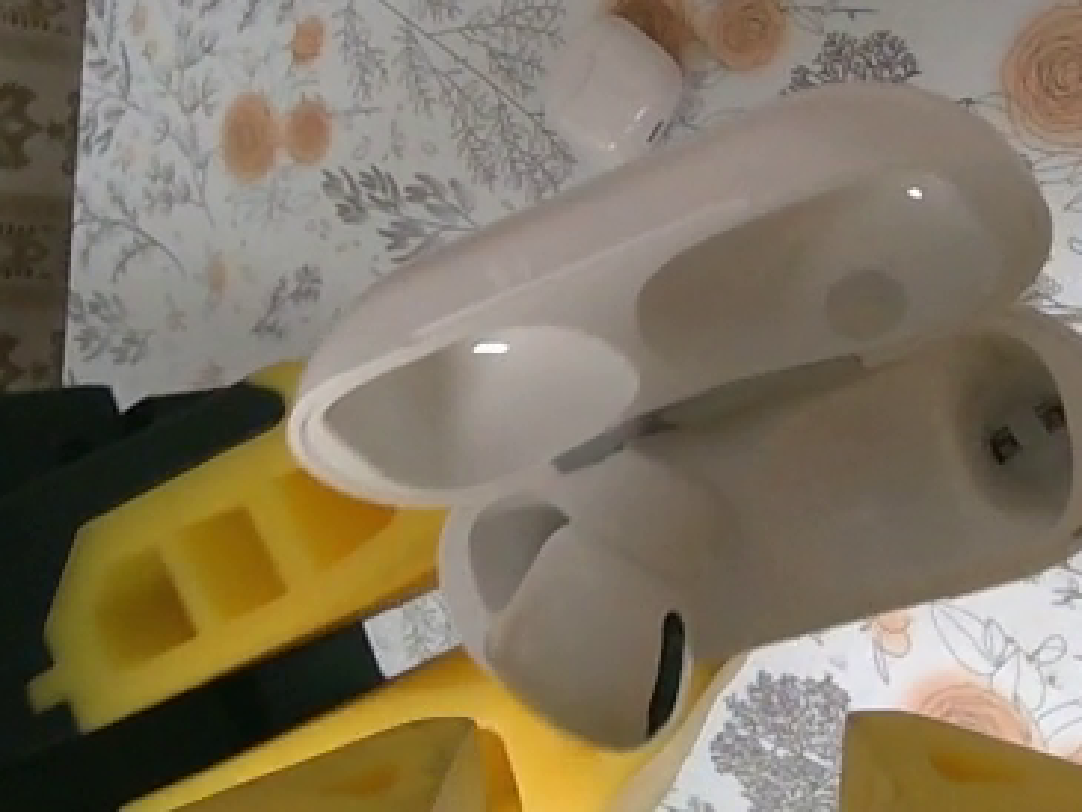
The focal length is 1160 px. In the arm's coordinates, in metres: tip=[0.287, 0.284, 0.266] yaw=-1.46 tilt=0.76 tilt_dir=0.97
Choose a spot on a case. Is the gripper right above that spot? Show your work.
Case: pixel (878, 475)
Spot straight below the gripper: (663, 766)
Offset right in the picture ≈ 0.014 m
Offset up in the picture ≈ 0.023 m
Picture right, in the arm's axes = (cos(yaw), sin(yaw)) = (cos(-1.46), sin(-1.46)) = (0.111, -0.994)
Picture up, in the arm's axes = (-sin(yaw), cos(yaw)) = (0.994, 0.111)
Move = offset right · picture right + offset up · picture up = 0.014 · (0.111, -0.994) + 0.023 · (0.994, 0.111) = (0.024, -0.011) m
Target = tip + move = (0.287, 0.284) + (0.024, -0.011) = (0.311, 0.273) m
Distance to move = √(0.024² + (-0.011)²) = 0.026 m
Lined up (within 0.02 m)? 0.026 ≥ 0.02, so no
